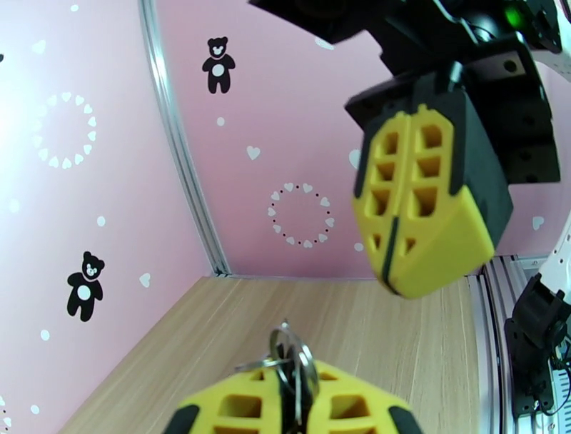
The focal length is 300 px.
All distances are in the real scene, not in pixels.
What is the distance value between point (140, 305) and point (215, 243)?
309mm

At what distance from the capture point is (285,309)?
61.9 cm

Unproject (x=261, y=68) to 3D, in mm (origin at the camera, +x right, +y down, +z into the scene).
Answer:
(-71, -354, 616)

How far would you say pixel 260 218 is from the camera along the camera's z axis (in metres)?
0.79

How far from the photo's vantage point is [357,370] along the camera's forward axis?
0.42 metres

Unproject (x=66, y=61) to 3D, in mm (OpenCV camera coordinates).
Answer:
(-526, -376, 443)

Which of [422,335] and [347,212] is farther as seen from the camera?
[347,212]

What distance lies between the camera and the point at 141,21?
0.64 metres

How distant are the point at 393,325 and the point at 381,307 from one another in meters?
0.06

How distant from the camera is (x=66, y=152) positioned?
1.584ft

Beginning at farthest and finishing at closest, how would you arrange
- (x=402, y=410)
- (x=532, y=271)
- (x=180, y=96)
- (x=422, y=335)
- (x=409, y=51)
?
(x=180, y=96)
(x=532, y=271)
(x=422, y=335)
(x=409, y=51)
(x=402, y=410)

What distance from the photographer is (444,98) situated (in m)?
0.09

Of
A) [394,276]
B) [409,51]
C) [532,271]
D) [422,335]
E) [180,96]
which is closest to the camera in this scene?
[394,276]

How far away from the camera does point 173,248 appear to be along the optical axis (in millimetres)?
765

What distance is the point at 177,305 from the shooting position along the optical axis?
2.379ft

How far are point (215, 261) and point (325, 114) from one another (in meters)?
0.54

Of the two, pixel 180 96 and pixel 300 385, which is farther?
pixel 180 96

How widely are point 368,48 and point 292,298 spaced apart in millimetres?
555

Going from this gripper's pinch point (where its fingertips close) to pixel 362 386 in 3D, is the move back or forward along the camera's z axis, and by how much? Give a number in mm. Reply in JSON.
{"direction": "back", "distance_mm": 19}

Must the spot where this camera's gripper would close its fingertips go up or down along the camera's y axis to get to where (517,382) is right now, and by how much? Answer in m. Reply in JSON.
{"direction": "down", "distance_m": 0.183}

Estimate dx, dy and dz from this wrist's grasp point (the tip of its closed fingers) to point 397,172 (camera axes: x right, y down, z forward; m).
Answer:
(0.035, -0.066, 0.011)

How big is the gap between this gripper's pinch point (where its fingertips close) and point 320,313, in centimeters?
50.9

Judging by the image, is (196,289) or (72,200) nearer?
(72,200)

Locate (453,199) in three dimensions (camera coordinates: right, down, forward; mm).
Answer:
(47, -7, 78)

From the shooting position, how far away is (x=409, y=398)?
34.2cm

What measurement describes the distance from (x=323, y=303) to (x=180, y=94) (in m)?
0.65

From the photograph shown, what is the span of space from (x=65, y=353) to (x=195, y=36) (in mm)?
818
